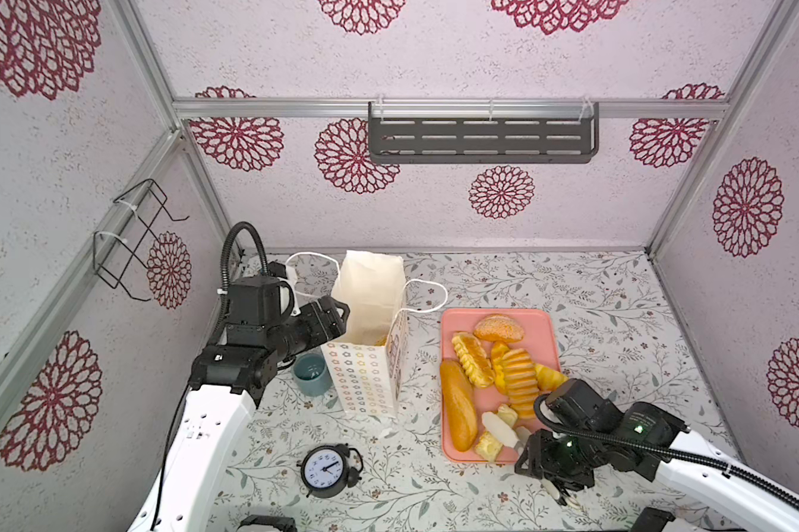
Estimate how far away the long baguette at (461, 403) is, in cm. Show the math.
Edges: (452, 357), (470, 449)
Actual size ≈ 19.3 cm
Apparent size = √((470 − 452)² + (449 − 357)²) = 94 px
Focal length ≈ 440 px
Depth = focal length × actual size / apparent size = 440 × 19.3 / 94 = 90.3 cm
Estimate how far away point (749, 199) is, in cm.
93.0
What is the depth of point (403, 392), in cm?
96.7
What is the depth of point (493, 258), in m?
1.231
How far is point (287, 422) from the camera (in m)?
0.921
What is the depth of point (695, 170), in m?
1.062
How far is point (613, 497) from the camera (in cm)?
83.1
